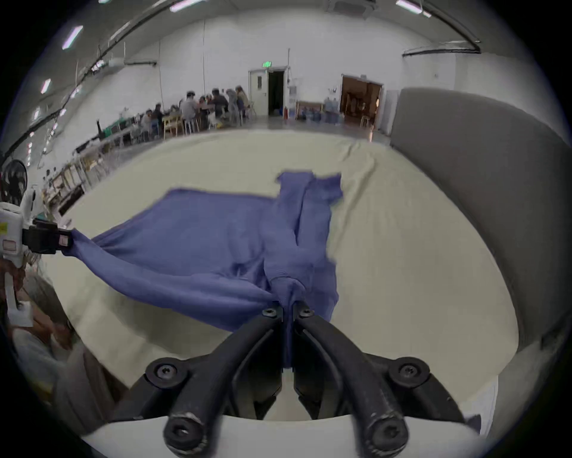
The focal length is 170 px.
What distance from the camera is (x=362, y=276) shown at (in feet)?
0.823

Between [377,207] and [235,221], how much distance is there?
1.136ft

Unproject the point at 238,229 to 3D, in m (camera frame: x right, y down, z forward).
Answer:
(-0.064, 0.000, 0.224)

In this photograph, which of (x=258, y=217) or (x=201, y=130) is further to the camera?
(x=201, y=130)

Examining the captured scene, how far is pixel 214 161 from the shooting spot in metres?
0.626

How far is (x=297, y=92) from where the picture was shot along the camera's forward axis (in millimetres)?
4960

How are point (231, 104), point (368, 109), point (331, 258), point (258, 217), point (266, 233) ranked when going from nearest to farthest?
point (266, 233)
point (331, 258)
point (258, 217)
point (231, 104)
point (368, 109)

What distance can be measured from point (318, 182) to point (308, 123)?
565.7cm

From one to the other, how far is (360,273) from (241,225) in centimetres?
20.2

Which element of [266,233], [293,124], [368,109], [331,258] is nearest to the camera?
[266,233]

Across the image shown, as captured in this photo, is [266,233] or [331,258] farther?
[331,258]

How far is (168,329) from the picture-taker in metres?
0.174

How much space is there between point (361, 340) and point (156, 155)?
123.6cm

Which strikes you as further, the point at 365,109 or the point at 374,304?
the point at 365,109

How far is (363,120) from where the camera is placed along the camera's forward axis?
580.4cm

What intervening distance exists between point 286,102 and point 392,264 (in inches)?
270.38

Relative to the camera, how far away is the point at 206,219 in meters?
0.248

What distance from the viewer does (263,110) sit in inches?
222.83

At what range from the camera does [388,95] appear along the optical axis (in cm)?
415.6

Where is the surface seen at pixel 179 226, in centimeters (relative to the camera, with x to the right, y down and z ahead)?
(-16.4, -0.4, 22.7)

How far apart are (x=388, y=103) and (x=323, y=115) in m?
2.593

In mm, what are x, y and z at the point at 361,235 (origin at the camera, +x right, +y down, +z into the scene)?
(152, 13, 322)

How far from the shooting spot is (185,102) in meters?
3.109
